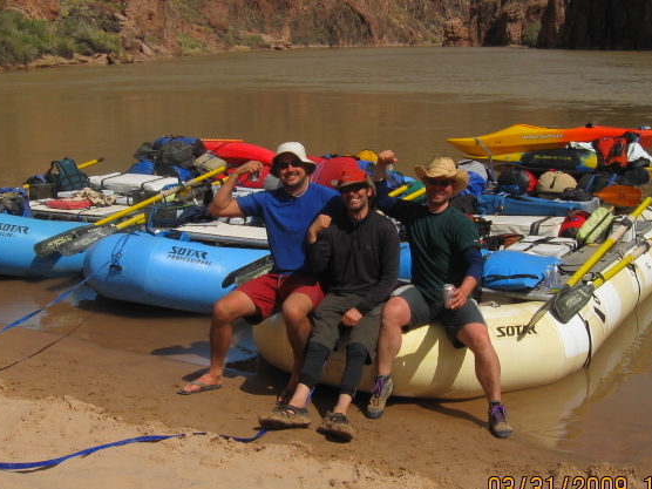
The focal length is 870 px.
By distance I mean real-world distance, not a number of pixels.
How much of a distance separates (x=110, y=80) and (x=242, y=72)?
8.30 m

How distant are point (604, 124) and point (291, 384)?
46.4 ft

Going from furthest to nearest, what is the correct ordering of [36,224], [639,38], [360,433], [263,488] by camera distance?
[639,38]
[36,224]
[360,433]
[263,488]

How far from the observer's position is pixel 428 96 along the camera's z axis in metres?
24.1

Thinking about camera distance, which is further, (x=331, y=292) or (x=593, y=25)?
(x=593, y=25)

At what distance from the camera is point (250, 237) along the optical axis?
22.8 ft

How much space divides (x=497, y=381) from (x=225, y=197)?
1.78m

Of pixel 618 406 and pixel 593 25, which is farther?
pixel 593 25

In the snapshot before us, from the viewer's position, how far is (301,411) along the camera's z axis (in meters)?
4.36

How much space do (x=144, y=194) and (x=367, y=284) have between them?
4327mm

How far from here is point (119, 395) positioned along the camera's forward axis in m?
4.84

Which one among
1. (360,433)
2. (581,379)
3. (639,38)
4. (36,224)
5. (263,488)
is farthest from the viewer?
(639,38)

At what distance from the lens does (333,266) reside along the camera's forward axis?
461 cm

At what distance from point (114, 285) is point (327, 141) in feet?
29.8

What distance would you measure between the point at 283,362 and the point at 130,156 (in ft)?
30.7

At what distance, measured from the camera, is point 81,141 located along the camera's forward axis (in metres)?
15.6

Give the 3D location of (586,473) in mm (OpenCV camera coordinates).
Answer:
(1174, 1028, 4011)

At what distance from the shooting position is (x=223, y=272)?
6335mm

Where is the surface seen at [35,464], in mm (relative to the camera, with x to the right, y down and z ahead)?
(-1224, 929, 3694)

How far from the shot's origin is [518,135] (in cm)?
978

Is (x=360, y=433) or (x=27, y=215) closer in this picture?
(x=360, y=433)

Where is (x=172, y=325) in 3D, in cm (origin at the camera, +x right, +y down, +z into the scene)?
(-109, 58, 625)

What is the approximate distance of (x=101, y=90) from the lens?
28.3 meters
